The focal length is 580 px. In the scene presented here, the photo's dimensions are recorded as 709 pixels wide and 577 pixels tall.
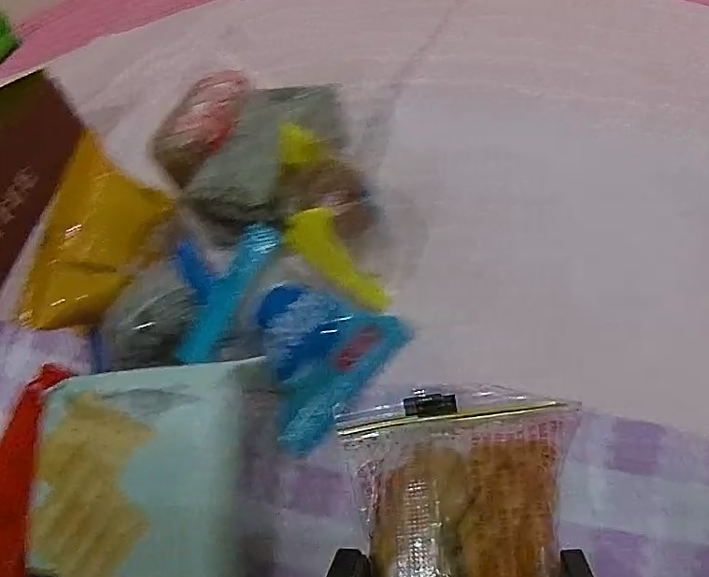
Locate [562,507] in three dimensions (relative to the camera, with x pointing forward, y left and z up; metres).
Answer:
(0.117, -0.047, -0.049)

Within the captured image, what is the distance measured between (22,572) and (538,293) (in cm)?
16.5

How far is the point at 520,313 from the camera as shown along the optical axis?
0.15m

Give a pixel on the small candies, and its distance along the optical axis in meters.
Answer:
[265,233], 0.162 meters

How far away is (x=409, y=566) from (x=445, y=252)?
0.10 metres

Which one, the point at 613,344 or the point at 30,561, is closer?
the point at 30,561

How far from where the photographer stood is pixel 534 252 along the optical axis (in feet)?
0.53

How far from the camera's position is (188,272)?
0.17 m

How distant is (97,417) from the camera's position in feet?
0.41

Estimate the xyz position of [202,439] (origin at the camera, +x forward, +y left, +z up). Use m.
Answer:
(0.117, 0.033, -0.030)

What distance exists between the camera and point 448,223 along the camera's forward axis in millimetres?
177

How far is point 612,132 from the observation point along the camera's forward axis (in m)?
0.18

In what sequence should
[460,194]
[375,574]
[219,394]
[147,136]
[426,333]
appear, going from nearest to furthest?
[375,574], [219,394], [426,333], [460,194], [147,136]

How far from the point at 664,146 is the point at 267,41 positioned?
0.21m

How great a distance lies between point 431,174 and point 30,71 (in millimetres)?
426

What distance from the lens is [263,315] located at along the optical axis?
0.465 ft

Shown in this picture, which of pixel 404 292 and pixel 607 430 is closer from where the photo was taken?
pixel 607 430

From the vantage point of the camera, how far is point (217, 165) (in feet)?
0.61

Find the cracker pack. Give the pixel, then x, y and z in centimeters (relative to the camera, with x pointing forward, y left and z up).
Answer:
[136,494], at (11.4, 4.9, -4.1)
